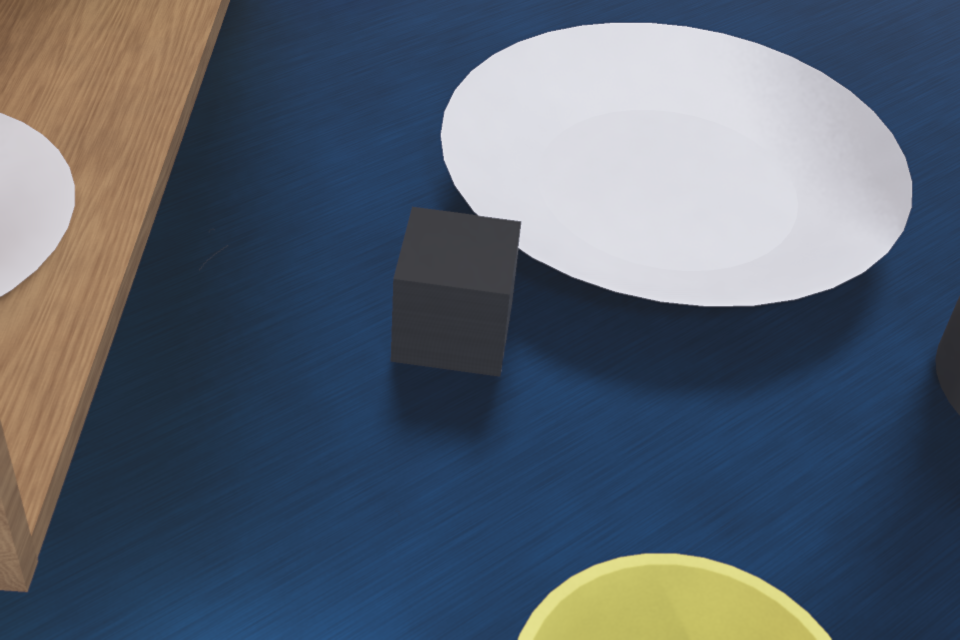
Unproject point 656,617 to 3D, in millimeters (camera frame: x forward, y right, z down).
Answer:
(320, 43, 72)

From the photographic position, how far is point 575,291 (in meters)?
0.521

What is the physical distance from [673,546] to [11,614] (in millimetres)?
207

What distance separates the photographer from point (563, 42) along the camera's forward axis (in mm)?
613

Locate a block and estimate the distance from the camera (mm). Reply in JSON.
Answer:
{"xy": [454, 291], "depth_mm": 459}

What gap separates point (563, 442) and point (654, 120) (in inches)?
7.87

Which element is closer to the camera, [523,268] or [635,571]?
[635,571]

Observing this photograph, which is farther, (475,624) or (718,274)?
(718,274)

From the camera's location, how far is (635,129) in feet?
1.959

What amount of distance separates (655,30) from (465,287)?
0.225 m

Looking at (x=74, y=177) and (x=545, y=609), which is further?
(x=74, y=177)

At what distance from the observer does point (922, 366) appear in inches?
19.83

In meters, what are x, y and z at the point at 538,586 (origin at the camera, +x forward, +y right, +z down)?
(0.419, 0.018, 0.084)

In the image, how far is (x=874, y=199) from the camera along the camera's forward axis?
0.548m

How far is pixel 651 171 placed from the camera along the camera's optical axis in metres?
0.575

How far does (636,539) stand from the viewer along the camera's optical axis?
1.426 ft

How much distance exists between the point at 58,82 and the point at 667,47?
0.276m

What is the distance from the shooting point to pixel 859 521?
447 mm
